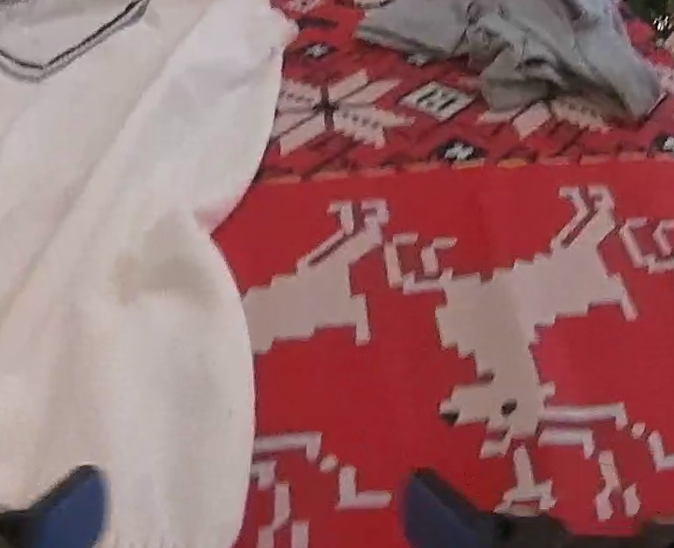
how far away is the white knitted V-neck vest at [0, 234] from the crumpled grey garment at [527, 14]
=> The actual distance between the crumpled grey garment at [527, 14] and the white knitted V-neck vest at [0, 234] is close to 33.7 centimetres.
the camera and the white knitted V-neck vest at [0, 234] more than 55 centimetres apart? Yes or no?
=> No.
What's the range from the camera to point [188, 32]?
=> In camera coordinates, point [188, 32] has a depth of 42.4 centimetres.
